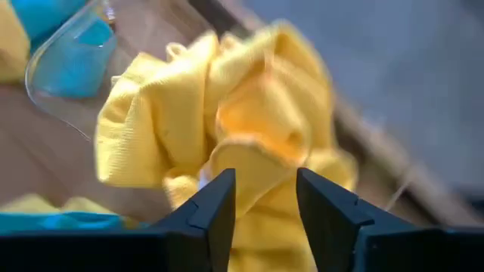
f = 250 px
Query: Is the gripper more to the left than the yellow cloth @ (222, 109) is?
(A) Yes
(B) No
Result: B
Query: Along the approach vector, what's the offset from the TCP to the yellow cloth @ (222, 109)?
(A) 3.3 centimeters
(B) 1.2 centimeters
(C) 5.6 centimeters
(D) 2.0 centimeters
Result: C
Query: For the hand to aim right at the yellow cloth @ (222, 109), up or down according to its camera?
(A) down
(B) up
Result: B
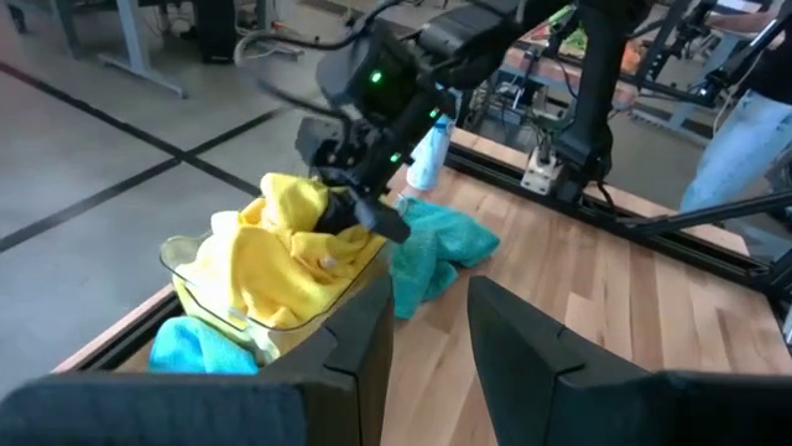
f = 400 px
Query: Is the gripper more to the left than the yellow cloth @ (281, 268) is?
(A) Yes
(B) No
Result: B
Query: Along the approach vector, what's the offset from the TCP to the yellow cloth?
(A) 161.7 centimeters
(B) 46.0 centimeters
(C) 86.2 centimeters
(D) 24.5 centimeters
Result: D
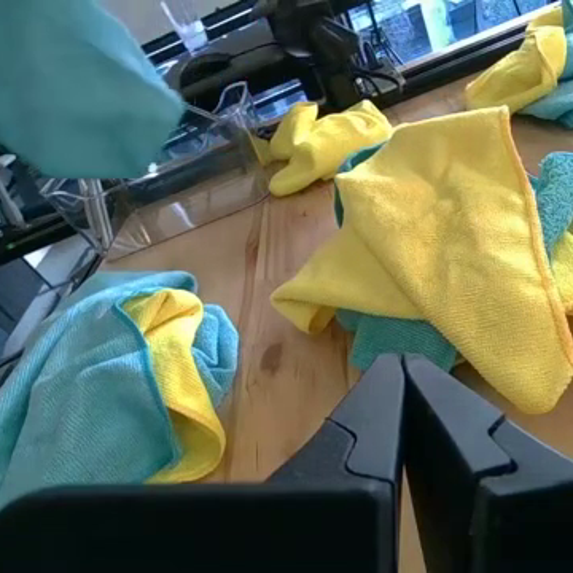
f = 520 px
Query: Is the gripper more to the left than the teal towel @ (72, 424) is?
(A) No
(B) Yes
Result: A
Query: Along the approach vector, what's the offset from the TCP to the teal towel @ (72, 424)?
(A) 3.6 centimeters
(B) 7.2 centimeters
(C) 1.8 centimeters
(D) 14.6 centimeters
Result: D
